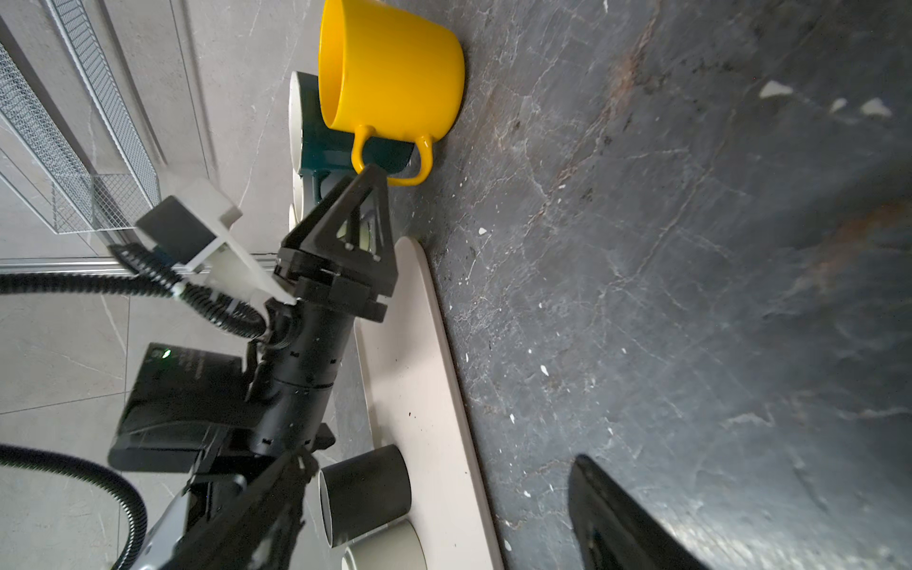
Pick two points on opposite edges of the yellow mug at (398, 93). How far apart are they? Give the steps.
Actual size ≈ 11.7 cm
Edge pixels: (319, 88), (461, 97)
Size in pixels = √((461 − 319)² + (97 − 88)²) = 142 px
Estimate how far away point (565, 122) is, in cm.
17.8
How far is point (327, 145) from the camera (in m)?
0.288
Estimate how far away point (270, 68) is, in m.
0.474
